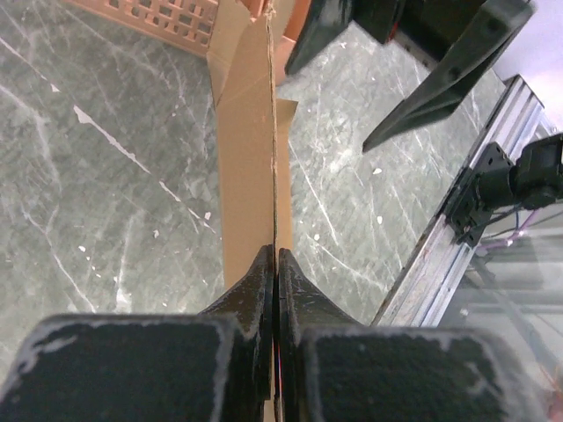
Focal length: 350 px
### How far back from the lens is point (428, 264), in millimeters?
514

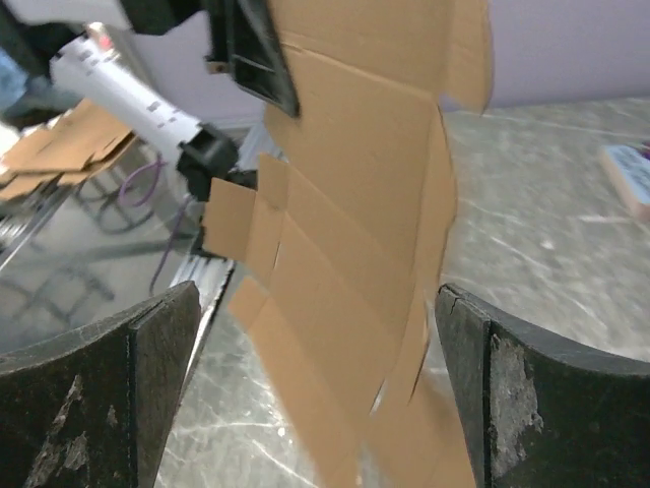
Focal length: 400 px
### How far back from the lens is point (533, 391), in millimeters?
76

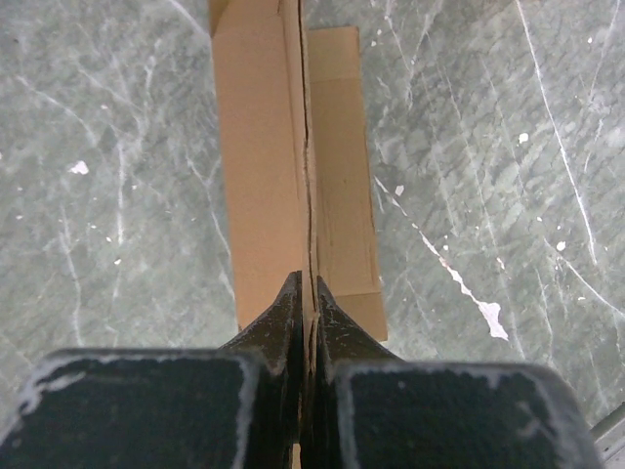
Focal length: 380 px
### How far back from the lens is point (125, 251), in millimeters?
308

